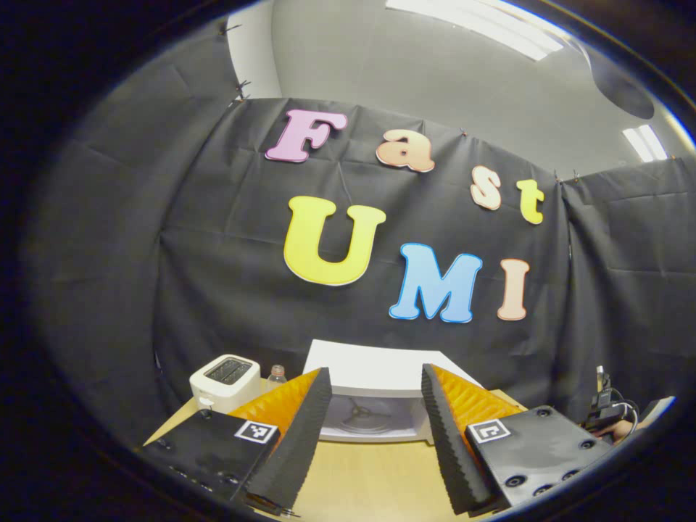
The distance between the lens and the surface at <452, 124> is 121.5 cm.
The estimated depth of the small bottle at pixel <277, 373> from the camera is 51.3 cm.
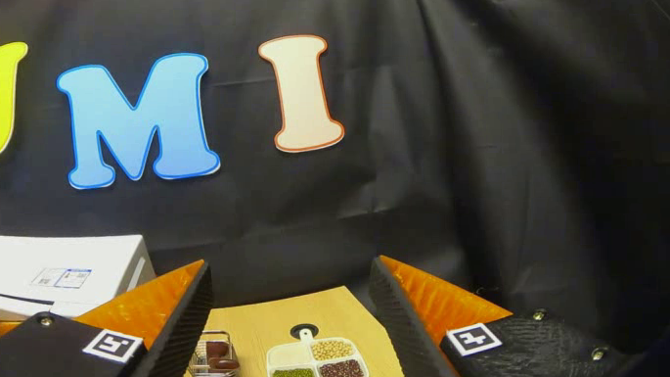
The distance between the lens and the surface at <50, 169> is 46.5 cm.
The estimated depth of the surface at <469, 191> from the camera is 72.4 cm.
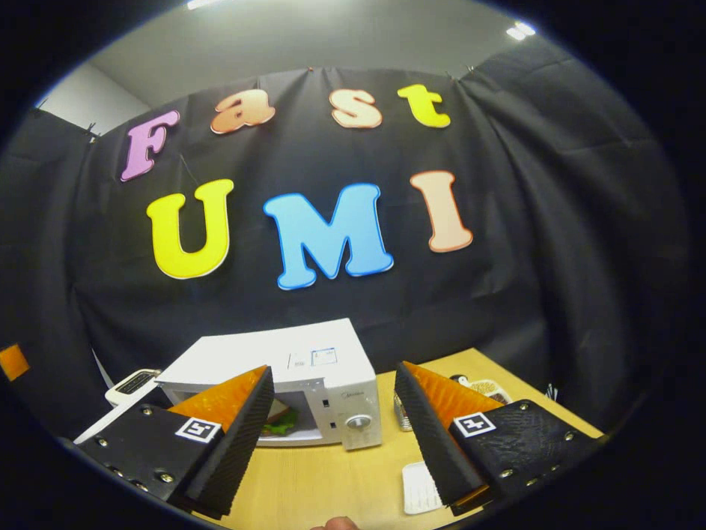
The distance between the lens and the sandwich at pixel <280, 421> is 39.5 cm.
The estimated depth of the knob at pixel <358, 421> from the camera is 32.1 cm.
